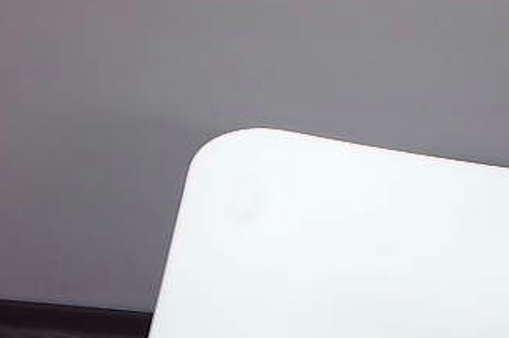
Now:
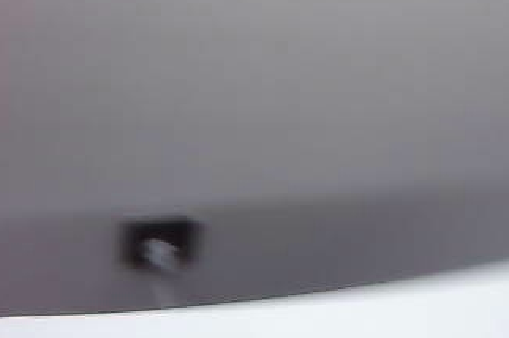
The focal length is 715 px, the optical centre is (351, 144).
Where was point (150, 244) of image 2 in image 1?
hidden
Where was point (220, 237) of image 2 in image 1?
hidden
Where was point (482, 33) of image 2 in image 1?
out of view
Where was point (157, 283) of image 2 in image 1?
hidden
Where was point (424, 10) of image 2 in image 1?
out of view
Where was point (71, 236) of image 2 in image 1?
hidden
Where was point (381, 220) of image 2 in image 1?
out of view
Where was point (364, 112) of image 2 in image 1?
out of view
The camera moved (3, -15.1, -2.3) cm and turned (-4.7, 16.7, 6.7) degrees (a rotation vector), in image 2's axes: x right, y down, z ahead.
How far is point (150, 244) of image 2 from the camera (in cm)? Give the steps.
Match in image 1: hidden, so can't triangulate
Estimated depth ≈ 92.7 cm
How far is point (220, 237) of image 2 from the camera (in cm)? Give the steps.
Match in image 1: hidden, so can't triangulate
Estimated depth ≈ 96.0 cm
